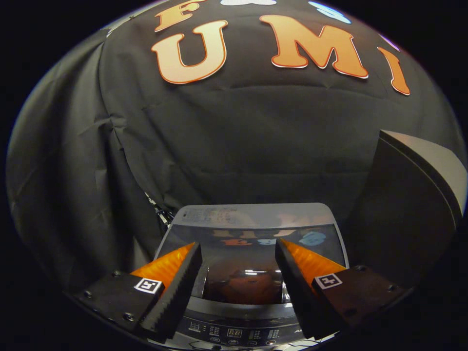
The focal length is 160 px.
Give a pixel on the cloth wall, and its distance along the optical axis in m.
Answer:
(232, 146), 0.543 m

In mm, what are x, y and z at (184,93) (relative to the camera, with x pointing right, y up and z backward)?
(-171, 328, -455)

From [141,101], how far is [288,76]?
21.64 inches

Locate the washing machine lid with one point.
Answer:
(251, 253)

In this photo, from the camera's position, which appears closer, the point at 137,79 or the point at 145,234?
the point at 137,79

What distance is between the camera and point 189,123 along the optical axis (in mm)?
522

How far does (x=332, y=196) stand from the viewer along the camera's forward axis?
0.57 meters

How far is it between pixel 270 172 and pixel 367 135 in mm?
432

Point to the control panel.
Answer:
(232, 333)

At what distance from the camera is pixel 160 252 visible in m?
0.26

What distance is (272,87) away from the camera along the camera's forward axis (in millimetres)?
401

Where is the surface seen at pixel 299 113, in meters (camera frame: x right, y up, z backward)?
(0.209, 0.230, -0.431)

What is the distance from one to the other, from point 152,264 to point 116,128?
638mm

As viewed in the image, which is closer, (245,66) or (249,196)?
(245,66)

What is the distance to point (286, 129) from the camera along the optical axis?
0.47 m

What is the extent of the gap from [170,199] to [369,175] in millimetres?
924

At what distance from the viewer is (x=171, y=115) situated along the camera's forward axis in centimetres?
51.1

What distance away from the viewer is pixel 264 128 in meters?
0.48

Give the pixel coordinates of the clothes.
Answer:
(245, 287)

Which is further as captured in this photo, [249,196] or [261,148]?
[249,196]

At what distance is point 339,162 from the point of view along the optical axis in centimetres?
49.1
